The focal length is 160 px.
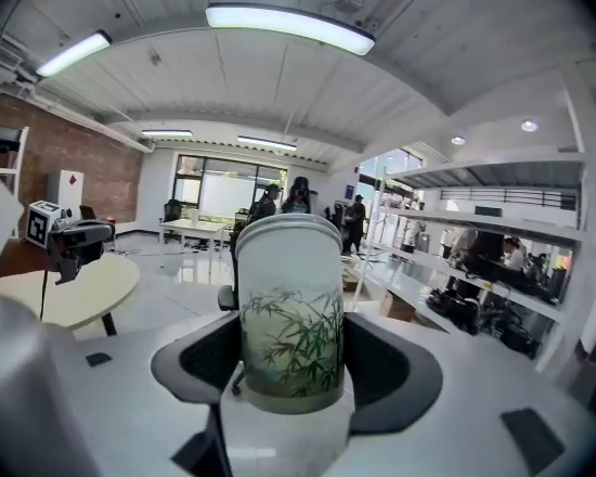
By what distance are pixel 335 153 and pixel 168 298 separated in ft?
16.159

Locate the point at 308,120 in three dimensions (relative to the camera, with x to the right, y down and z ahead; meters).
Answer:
(0.221, -2.245, 2.738)

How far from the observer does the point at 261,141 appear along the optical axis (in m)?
3.194

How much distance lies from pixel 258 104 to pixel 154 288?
342.1 cm

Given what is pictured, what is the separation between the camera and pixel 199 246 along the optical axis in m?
4.187

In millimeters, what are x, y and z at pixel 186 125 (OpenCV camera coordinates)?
(-2707, -2818, 3051)

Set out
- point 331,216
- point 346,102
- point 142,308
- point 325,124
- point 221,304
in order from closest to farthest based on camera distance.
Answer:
point 221,304
point 142,308
point 346,102
point 325,124
point 331,216

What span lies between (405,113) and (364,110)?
64.0 centimetres

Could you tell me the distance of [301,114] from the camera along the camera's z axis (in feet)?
8.360

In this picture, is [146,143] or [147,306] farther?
[146,143]

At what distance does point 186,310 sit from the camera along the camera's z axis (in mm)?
1651

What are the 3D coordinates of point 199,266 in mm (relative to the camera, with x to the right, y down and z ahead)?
(-2007, 575, 3024)

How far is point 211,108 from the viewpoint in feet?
7.929

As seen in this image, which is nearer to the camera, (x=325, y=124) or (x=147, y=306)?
(x=147, y=306)

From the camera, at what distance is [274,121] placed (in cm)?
287.2

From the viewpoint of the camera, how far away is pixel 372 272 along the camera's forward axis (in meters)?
2.118

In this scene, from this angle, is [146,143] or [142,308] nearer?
[142,308]

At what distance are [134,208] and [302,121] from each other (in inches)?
232.87

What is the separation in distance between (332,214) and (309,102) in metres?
3.937

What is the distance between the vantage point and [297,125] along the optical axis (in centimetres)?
296.7

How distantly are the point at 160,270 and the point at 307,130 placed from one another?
3963 millimetres

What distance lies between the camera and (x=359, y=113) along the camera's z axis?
7.319 ft

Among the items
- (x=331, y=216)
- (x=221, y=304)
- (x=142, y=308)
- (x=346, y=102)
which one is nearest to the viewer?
(x=221, y=304)
